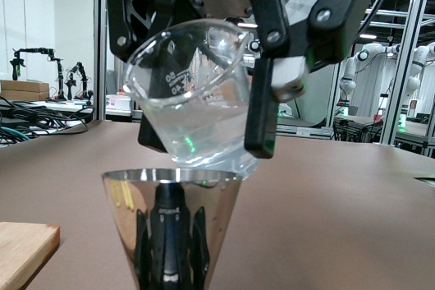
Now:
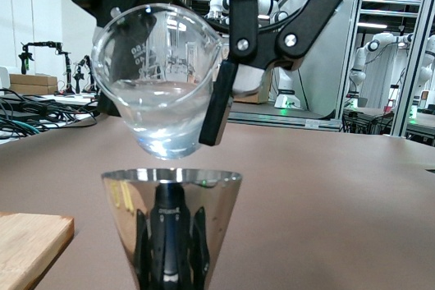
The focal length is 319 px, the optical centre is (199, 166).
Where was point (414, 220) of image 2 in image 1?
[402, 228]
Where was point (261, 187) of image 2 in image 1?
[251, 195]
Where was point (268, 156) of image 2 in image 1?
[259, 164]
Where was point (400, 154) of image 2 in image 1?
[389, 162]
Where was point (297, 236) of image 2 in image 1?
[286, 244]
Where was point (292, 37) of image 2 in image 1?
moved
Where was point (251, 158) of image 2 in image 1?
hidden
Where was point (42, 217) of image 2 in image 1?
[27, 225]
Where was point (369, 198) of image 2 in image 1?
[358, 206]
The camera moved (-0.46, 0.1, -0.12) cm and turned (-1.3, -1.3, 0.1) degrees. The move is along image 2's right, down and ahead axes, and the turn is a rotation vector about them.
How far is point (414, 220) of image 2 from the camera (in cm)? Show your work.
Match in image 1: (402, 228)
Lens distortion: small
Without the rotation = (402, 228) rotated by (1.3, 1.3, -0.1) degrees = (412, 221)
Shift in x = 412 - 414 = -2 px, too small to triangulate
Depth by eye ~ 41.4 cm
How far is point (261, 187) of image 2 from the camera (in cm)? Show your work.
Match in image 1: (251, 195)
Lens distortion: small
Without the rotation = (251, 195) rotated by (1.3, 1.3, -0.1) degrees = (258, 188)
Shift in x = 258 - 261 = -3 px, too small to triangulate
Depth by eye ~ 50.3 cm
